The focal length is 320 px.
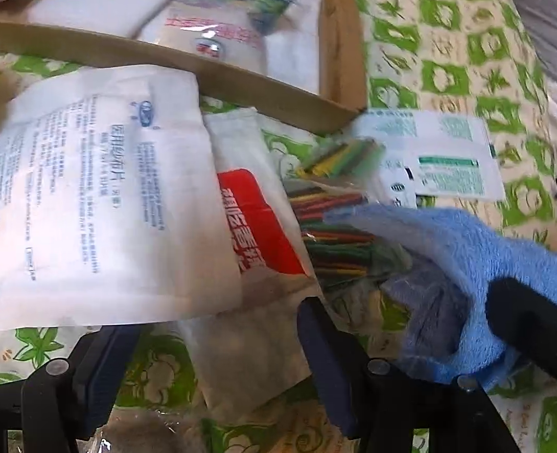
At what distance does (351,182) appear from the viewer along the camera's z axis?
0.537ft

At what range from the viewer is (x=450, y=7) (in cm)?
22.2

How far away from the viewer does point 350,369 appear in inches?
3.11

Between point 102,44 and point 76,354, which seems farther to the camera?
point 102,44

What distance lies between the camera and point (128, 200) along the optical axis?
0.103 m

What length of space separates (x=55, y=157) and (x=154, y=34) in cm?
9.8

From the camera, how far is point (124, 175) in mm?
105

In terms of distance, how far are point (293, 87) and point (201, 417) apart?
0.160 m

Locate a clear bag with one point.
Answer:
(338, 222)

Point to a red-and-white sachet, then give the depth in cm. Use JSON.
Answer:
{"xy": [260, 222], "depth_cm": 13.3}

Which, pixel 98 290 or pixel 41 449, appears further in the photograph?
pixel 98 290

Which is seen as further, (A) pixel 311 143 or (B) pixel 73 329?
(A) pixel 311 143

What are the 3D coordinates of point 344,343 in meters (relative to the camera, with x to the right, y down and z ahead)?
(0.020, 0.034, 0.090)

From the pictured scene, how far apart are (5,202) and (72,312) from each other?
5.7cm

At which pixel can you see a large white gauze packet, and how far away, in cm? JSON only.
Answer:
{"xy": [76, 201], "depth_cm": 9.7}

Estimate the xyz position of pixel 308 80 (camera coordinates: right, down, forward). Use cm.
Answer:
(2.1, -9.0, 18.7)

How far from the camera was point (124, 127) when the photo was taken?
4.24 inches

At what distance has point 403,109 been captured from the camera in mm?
208

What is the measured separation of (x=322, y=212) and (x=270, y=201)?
29 millimetres

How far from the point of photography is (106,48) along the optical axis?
12.3 cm
